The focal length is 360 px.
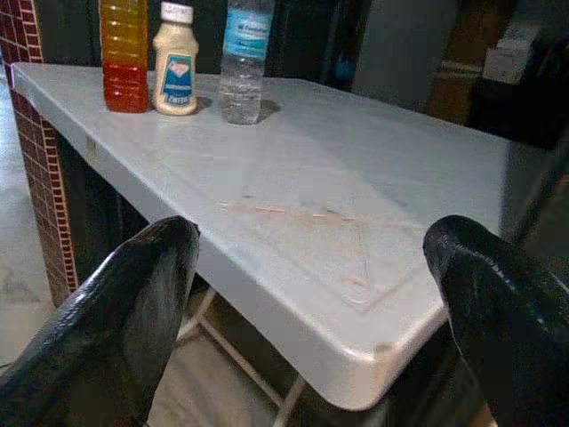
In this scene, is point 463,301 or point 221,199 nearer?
point 463,301

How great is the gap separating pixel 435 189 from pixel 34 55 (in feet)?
2.353

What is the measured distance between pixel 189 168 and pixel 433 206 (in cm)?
24.1

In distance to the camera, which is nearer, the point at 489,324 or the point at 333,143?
the point at 489,324

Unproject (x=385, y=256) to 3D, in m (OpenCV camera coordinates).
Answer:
(0.072, 0.034, 0.255)

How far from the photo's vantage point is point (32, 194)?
849mm

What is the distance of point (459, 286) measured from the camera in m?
0.084

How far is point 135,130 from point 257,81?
17.6cm

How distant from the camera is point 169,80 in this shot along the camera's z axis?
1.572 ft

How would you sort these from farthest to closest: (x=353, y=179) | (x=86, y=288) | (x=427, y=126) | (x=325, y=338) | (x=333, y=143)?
(x=427, y=126), (x=333, y=143), (x=353, y=179), (x=325, y=338), (x=86, y=288)

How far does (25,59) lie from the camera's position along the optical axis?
0.656 m

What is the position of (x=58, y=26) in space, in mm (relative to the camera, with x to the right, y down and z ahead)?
(-410, -332, 655)

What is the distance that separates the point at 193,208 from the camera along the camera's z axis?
10.81 inches

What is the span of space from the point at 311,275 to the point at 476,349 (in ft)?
0.476

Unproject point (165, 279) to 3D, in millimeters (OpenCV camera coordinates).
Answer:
(-26, 15, 78)

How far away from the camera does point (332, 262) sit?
0.238m

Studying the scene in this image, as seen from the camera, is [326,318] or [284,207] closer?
[326,318]

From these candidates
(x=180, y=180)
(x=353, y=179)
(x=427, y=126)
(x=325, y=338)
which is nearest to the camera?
(x=325, y=338)

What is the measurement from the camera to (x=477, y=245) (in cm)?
8.1

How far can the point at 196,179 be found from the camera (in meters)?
0.327

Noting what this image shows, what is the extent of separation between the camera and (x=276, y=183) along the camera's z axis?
344 mm

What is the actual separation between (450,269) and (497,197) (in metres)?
0.391

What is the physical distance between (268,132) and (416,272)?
0.320 metres
